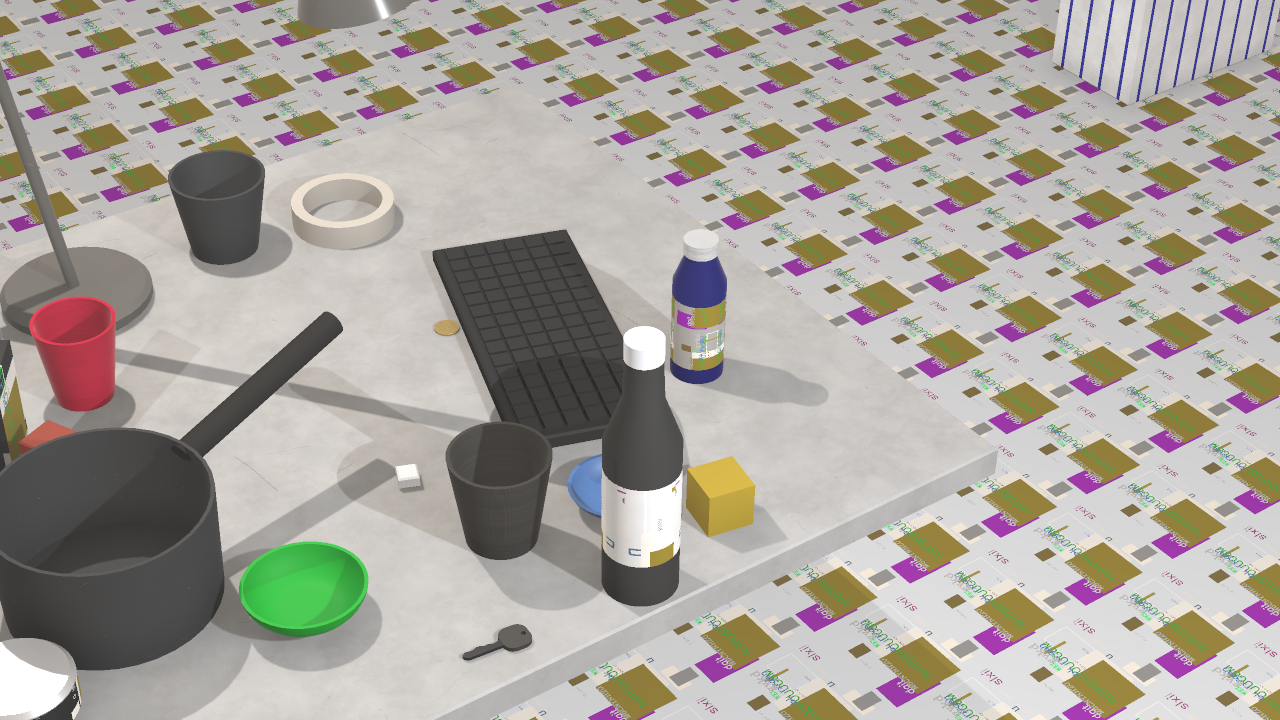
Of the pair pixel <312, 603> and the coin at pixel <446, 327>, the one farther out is the coin at pixel <446, 327>.
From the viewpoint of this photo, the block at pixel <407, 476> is one hundred seventy-three centimetres away.
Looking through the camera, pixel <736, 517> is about one hundred sixty-nine centimetres away.
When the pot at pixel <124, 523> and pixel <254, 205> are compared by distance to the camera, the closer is the pot at pixel <124, 523>.
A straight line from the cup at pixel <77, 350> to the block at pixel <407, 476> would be thirty centimetres long.
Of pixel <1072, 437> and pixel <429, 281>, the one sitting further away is pixel <1072, 437>.
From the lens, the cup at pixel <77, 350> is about one hundred seventy-six centimetres away.
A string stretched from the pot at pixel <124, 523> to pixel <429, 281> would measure forty-one centimetres.
